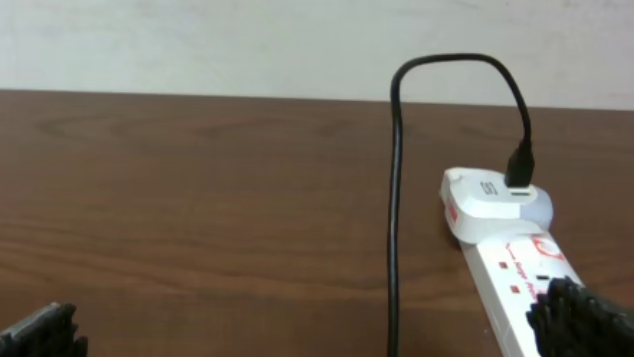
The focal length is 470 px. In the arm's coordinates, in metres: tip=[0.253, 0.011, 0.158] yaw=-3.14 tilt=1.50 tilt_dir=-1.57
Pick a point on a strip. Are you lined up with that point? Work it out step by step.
Strip: pixel (511, 285)
Where the gripper would land if it went straight down: below the picture
Offset right in the picture: about 0.144 m
Offset up in the picture: about 0.160 m
Picture right, in the arm's axes = (cos(yaw), sin(yaw)) = (cos(-3.14), sin(-3.14)) = (-1.000, -0.002)
Picture up, in the arm's axes = (-sin(yaw), cos(yaw)) = (0.002, -1.000)
Move = offset right * picture right + offset up * picture up = 0.144 * (-1.000, -0.002) + 0.160 * (0.002, -1.000) = (-0.144, -0.160) m
New position = tip + move = (0.253, 0.011) + (-0.144, -0.160) = (0.109, -0.149) m
Length of the move = sqrt((-0.144)^2 + (-0.160)^2) = 0.215 m
Lined up (within 0.02 m)? 0.215 >= 0.02, so no
